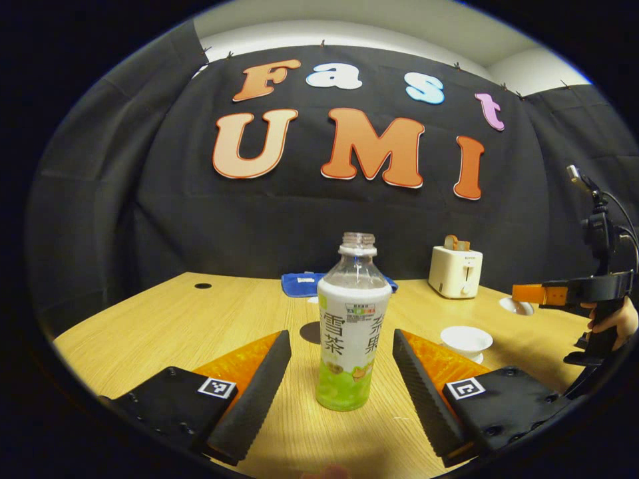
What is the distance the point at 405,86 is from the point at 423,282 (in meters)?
0.829

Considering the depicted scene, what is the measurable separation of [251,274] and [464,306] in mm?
609

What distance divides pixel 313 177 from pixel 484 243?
66.4 cm

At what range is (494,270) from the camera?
0.632 m

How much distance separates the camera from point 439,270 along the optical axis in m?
0.516

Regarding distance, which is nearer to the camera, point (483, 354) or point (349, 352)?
point (349, 352)

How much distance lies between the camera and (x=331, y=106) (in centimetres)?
57.6

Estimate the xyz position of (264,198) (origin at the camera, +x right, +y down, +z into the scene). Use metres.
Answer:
(-0.162, -0.135, 0.601)

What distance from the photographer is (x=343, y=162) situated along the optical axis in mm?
588

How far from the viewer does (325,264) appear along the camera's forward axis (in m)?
0.621

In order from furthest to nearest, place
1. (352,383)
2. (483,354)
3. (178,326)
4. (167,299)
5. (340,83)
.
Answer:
(340,83), (167,299), (178,326), (483,354), (352,383)

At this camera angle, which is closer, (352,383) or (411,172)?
(352,383)

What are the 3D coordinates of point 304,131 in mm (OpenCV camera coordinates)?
(-55, -379, 582)

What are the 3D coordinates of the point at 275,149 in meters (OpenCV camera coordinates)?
(-0.141, -0.310, 0.588)

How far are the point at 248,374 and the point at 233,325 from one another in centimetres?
31.5

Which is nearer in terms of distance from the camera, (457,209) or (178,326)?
(178,326)

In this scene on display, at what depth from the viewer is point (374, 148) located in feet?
1.908

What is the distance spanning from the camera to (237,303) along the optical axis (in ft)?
1.478

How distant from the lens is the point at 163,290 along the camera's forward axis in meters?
0.461

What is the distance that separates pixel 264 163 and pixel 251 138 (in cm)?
12.2

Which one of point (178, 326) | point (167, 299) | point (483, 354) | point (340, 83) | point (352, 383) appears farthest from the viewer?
point (340, 83)

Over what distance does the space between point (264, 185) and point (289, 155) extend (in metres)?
0.128

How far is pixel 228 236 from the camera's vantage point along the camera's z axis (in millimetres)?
617
